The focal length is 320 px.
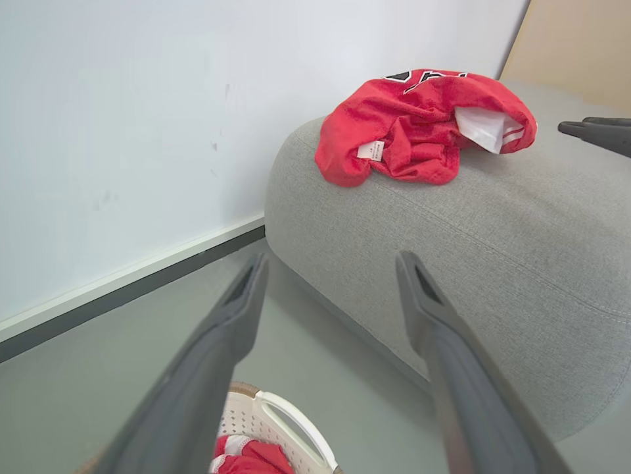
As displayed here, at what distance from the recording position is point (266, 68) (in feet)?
1.825

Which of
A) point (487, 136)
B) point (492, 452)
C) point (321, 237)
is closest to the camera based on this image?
point (492, 452)

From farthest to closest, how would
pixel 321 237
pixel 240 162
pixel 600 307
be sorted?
1. pixel 240 162
2. pixel 321 237
3. pixel 600 307

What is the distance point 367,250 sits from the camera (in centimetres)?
41.8

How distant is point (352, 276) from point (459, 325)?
14.50 inches

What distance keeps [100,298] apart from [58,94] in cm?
31.9

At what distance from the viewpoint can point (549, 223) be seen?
342 millimetres

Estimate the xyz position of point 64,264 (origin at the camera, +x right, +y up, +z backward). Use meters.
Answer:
(-0.374, -0.042, -0.479)

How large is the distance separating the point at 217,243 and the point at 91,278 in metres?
0.223

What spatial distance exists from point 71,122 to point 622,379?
0.690 meters

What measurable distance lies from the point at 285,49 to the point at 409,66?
0.416m

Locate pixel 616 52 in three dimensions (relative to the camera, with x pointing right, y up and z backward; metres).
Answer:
(1.010, 0.625, -0.987)

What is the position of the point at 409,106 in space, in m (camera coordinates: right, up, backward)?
(0.119, 0.164, -0.400)

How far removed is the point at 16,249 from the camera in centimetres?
42.5

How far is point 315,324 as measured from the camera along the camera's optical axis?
59.8cm

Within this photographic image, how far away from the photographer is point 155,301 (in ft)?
1.946

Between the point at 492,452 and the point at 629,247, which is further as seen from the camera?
the point at 629,247

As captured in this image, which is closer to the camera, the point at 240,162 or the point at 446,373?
the point at 446,373

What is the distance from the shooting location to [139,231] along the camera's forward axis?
54.1 centimetres

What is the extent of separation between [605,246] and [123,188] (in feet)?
2.076

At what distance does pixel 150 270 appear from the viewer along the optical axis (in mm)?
578

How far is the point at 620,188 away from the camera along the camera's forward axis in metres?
0.431

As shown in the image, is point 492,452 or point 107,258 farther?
point 107,258
